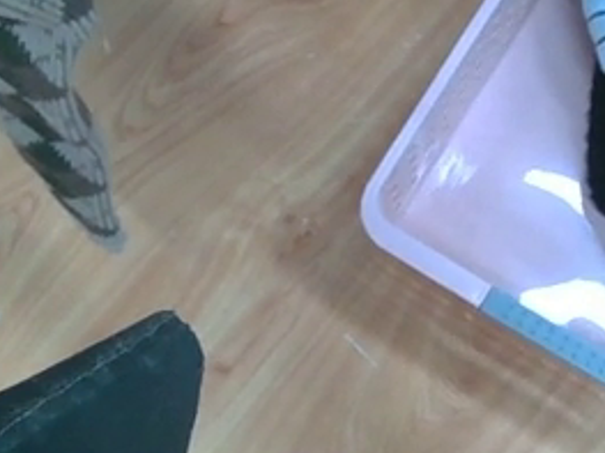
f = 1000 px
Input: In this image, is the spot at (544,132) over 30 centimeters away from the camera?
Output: yes
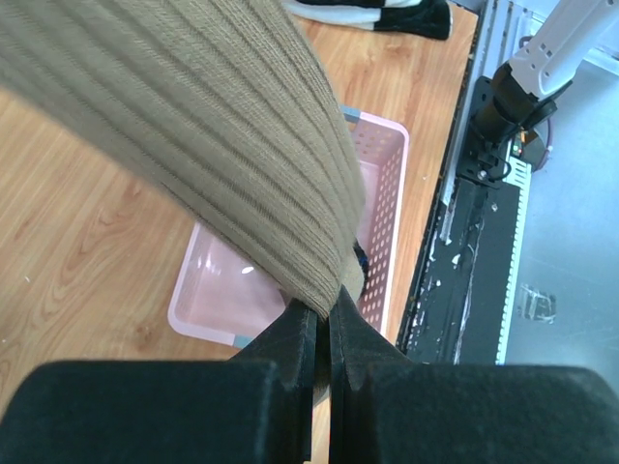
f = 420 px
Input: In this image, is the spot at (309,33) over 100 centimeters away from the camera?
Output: no
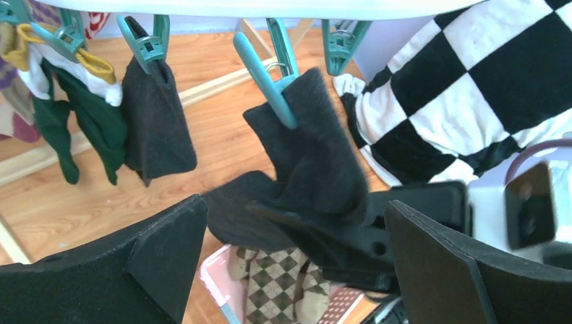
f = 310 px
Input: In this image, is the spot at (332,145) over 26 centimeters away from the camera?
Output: no
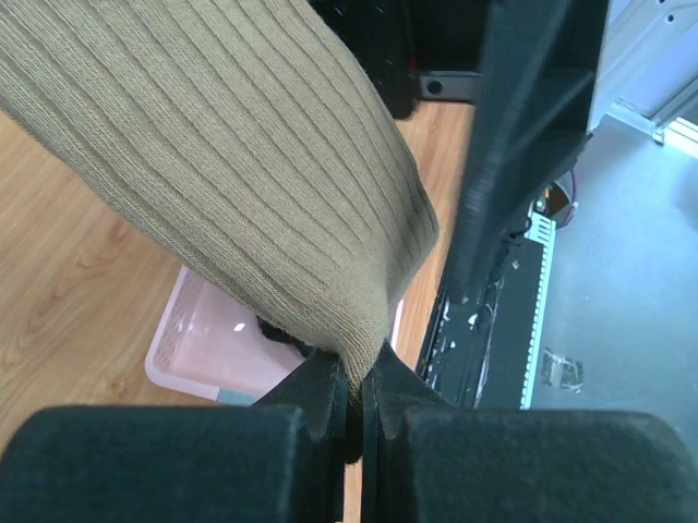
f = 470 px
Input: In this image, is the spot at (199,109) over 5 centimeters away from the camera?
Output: yes
